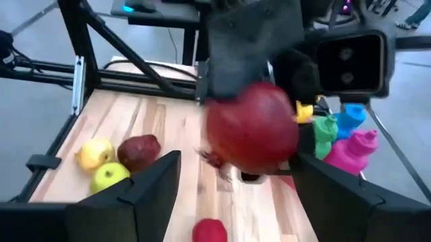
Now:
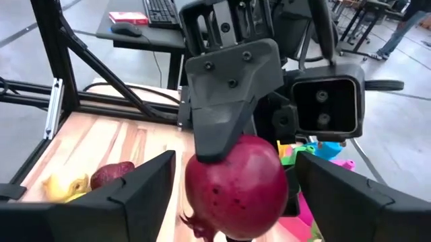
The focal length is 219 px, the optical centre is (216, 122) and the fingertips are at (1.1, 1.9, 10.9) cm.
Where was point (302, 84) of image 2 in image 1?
[326, 42]
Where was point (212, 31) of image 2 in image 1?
out of view
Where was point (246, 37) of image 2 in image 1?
out of view
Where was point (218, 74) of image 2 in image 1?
[239, 30]
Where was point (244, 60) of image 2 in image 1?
[265, 15]
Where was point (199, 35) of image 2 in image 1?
out of view
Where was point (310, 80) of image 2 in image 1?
[335, 38]
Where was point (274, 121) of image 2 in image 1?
[294, 80]
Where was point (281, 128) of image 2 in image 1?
[302, 87]
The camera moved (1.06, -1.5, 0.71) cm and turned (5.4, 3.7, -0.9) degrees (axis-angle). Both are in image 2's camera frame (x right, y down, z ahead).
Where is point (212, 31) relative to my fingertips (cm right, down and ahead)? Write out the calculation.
Match in image 1: out of view, so can't triangulate
Depth ≈ 14.8 cm
Right of the camera = (x - centre x) · depth / focal length = (212 - 216) · 14.8 / 219 = -0.3 cm
Down from the camera = (y - centre y) · depth / focal length = (31 - 122) · 14.8 / 219 = -6.1 cm
Offset = (right, down, depth) - fingertips = (-0.3, -6.1, 14.8) - (1.1, 1.9, 10.9) = (-1.4, -8.0, 3.9) cm
Between the fingers? no
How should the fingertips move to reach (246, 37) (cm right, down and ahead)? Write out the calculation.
Match in image 1: out of view, so can't triangulate
Depth ≈ 14.4 cm
Right of the camera = (x - centre x) · depth / focal length = (246 - 216) · 14.4 / 219 = 2.0 cm
Down from the camera = (y - centre y) · depth / focal length = (37 - 122) · 14.4 / 219 = -5.6 cm
Offset = (right, down, depth) - fingertips = (2.0, -5.6, 14.4) - (1.1, 1.9, 10.9) = (0.9, -7.5, 3.5) cm
Between the fingers? no
